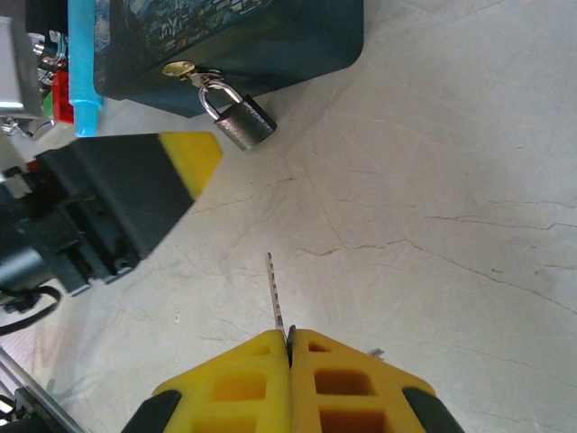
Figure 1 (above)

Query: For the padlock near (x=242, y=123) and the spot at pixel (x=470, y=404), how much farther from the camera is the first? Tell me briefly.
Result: Approximately 6.4 cm.
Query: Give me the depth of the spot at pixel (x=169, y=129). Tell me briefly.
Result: 31.4 cm, roughly.
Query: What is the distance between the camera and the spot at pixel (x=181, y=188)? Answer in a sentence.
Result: The depth is 16.5 cm.
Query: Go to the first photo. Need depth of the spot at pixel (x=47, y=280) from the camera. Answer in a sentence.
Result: It's roughly 18.5 cm from the lens.
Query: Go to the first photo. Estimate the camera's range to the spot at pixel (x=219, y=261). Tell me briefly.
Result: 26.7 cm from the camera.
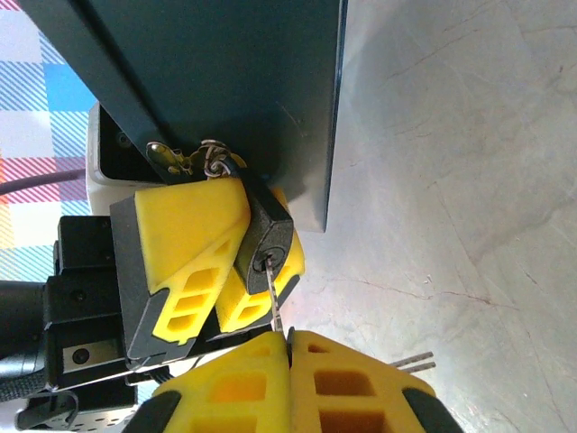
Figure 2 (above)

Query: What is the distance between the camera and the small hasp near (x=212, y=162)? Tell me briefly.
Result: 12.3 cm.
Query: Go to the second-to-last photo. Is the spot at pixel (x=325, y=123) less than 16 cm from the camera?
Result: no
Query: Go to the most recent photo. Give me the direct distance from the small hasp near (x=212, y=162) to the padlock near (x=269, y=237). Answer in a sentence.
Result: They're about 3.8 cm apart.
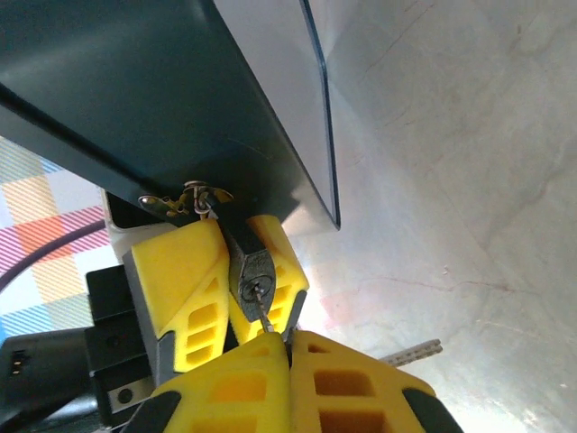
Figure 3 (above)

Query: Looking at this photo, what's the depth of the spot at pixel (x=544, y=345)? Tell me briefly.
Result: Looks like 12.2 cm.
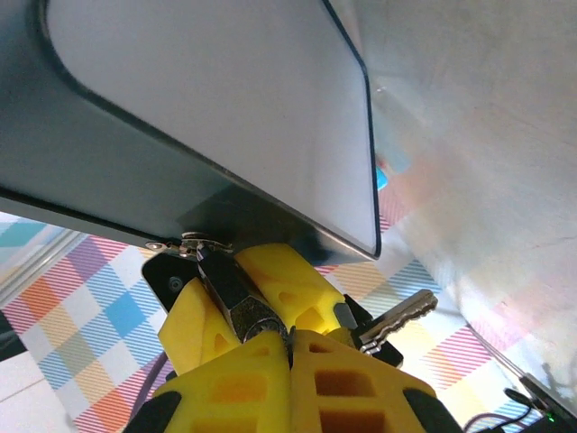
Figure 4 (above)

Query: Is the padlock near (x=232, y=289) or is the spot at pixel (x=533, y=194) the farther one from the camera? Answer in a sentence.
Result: The spot at pixel (x=533, y=194) is the farther one.
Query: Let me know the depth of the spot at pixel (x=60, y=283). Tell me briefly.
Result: Approximately 86.6 cm.
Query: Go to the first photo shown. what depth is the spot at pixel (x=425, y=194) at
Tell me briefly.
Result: Approximately 17.6 cm.
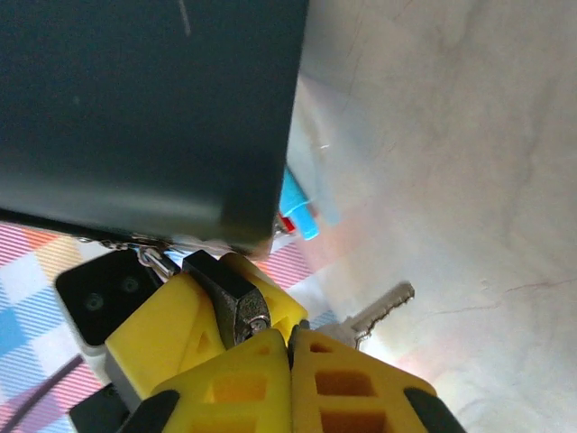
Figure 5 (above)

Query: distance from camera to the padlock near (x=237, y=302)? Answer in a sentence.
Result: Its depth is about 9.5 cm.
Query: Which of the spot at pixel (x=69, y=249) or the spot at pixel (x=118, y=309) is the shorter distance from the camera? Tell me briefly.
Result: Going with the spot at pixel (x=118, y=309).
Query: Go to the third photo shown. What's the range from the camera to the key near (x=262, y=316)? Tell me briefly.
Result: Around 11.9 cm.
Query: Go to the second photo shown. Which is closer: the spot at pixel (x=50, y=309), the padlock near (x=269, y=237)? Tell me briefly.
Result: The padlock near (x=269, y=237), by the look of it.
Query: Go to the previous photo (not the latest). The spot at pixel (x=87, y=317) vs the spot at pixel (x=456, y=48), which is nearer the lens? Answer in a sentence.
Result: The spot at pixel (x=456, y=48) is nearer the lens.
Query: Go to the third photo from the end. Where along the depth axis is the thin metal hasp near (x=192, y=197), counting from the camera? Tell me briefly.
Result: 13.0 cm.
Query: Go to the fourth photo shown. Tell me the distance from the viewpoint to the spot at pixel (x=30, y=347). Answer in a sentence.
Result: The spot at pixel (x=30, y=347) sits about 87.7 cm away.
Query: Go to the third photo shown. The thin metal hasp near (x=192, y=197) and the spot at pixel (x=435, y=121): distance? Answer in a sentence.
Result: I get 10.4 cm.
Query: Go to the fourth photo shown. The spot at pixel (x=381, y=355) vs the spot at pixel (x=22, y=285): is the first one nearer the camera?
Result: yes
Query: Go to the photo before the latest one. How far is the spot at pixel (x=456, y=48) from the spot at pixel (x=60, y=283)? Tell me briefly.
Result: Estimated: 98.5 cm.
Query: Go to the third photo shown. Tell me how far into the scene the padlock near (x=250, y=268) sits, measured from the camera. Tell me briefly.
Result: 10.8 cm.
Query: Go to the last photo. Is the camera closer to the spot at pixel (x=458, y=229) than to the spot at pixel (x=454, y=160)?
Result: no
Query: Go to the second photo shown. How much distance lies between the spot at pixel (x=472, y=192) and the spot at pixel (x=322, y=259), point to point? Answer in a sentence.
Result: I'd say 17.1 cm.
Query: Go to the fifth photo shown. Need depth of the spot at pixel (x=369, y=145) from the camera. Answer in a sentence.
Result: I'd say 18.7 cm.
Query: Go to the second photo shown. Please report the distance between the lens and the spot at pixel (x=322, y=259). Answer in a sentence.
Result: The spot at pixel (x=322, y=259) sits about 30.6 cm away.
